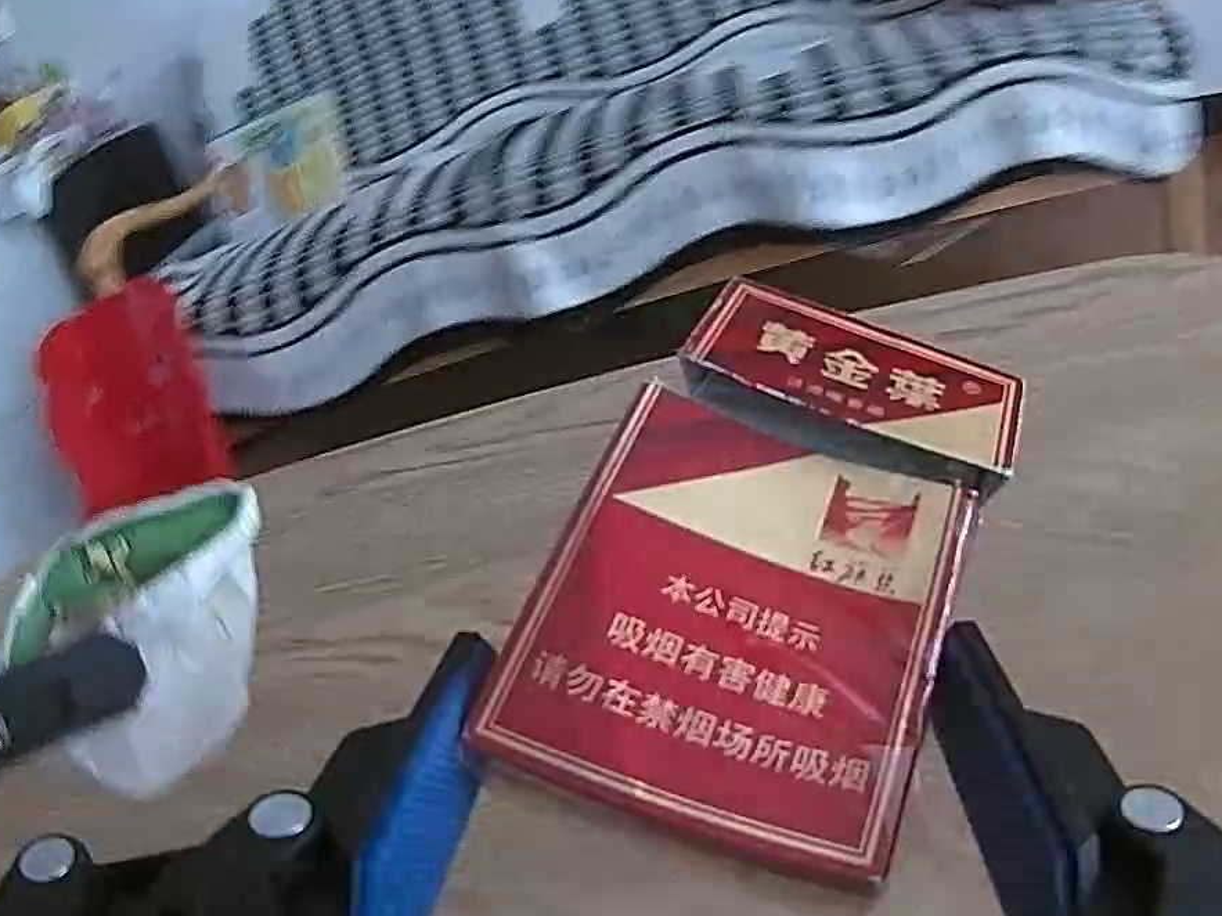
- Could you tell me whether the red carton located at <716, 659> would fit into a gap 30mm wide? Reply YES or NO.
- NO.
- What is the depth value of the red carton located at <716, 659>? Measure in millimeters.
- 108mm.
